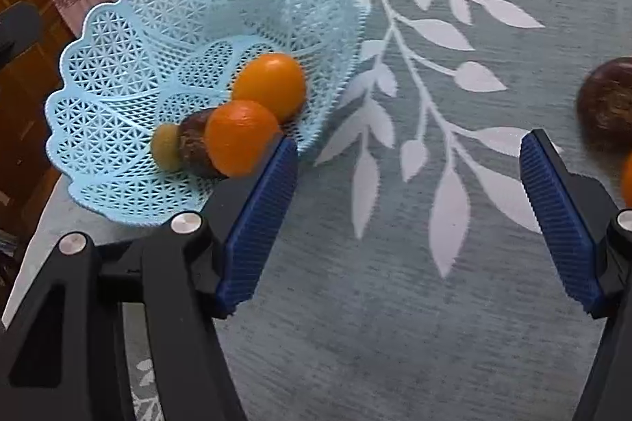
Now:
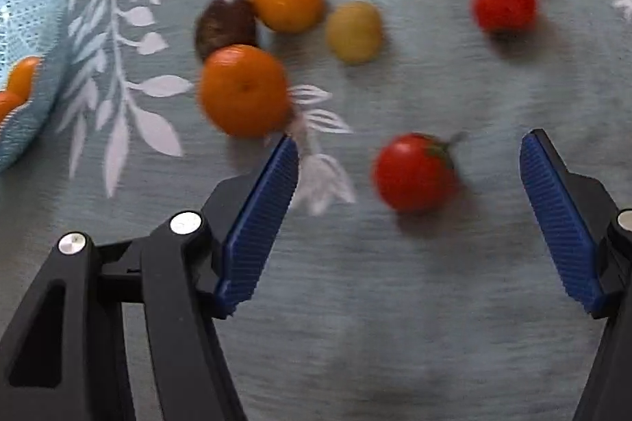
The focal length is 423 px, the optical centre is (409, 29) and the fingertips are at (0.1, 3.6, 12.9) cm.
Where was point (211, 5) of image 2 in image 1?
[612, 69]
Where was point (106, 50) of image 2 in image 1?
[391, 66]
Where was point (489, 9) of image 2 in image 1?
out of view
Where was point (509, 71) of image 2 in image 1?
out of view
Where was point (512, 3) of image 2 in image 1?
out of view
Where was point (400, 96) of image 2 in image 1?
out of view
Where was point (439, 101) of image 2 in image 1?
out of view
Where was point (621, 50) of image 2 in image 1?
out of view
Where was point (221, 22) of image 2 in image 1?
out of view
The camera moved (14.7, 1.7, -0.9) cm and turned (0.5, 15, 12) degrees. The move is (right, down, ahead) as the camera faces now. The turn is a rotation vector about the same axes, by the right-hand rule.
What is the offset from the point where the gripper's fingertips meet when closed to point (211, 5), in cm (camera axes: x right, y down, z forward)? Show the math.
Match in image 1: (612, 69)
Lens distortion: too large to triangulate
Depth ≈ 19.7 cm
Right of the camera ≈ -10.0 cm
Down from the camera ≈ -1.2 cm
From the fingertips = (right, down, depth) - fingertips = (-10.0, -1.2, 19.7) - (0.1, 3.6, 12.9) = (-10.1, -4.8, 6.8) cm
Between the fingers? no
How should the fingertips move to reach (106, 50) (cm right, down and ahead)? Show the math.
Match in image 1: (391, 66)
Lens distortion: too large to triangulate
Depth ≈ 24.3 cm
Right of the camera ≈ -21.4 cm
Down from the camera ≈ 1.5 cm
From the fingertips = (right, down, depth) - fingertips = (-21.4, 1.5, 24.3) - (0.1, 3.6, 12.9) = (-21.5, -2.1, 11.4) cm
Between the fingers? no
